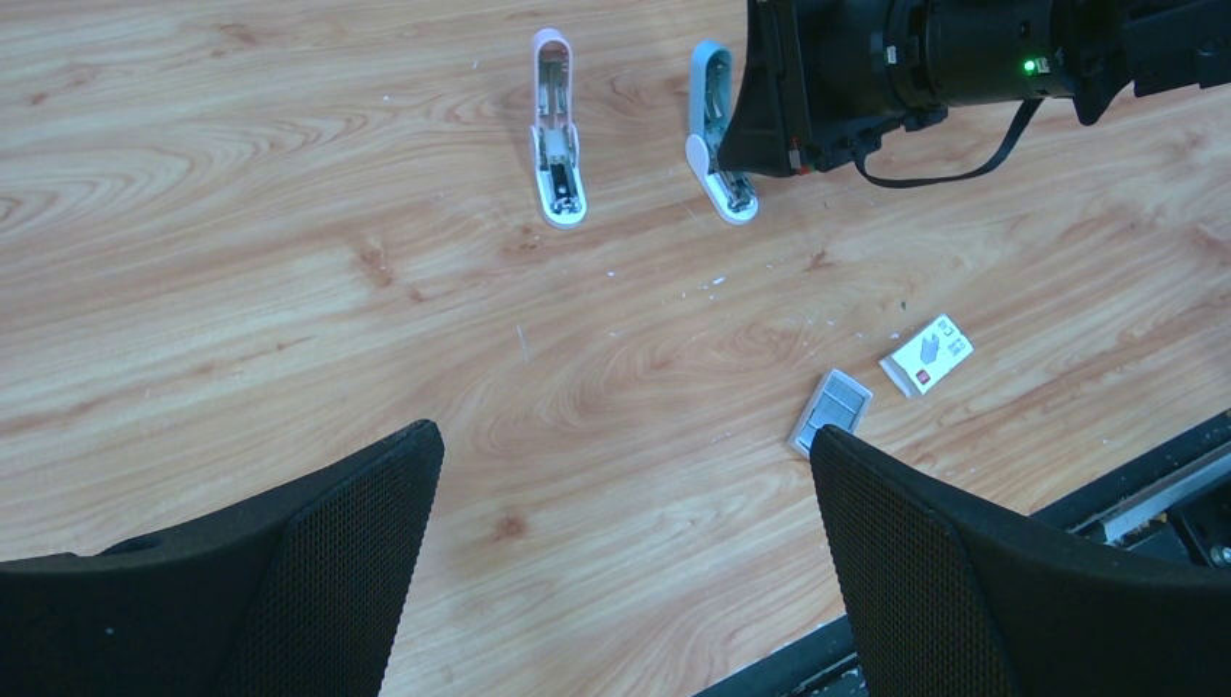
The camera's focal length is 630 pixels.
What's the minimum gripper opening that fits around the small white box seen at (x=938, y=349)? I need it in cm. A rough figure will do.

3

